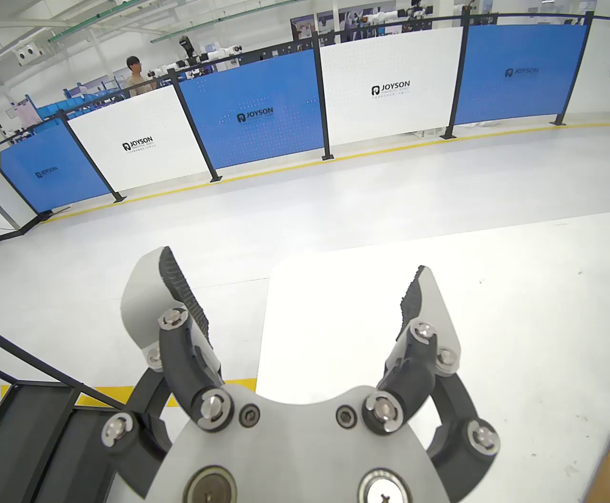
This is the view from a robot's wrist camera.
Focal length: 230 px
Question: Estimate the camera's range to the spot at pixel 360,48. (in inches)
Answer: The depth is 81.3 inches.

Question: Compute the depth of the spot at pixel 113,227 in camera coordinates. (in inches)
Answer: Approximately 95.5 inches.

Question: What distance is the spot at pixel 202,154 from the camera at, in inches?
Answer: About 112.0 inches.

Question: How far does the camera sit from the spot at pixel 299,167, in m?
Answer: The camera is 2.691 meters from the spot at pixel 299,167.

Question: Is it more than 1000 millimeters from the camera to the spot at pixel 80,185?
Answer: yes

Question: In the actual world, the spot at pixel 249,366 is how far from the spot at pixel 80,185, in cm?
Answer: Looks like 357.3 centimeters.

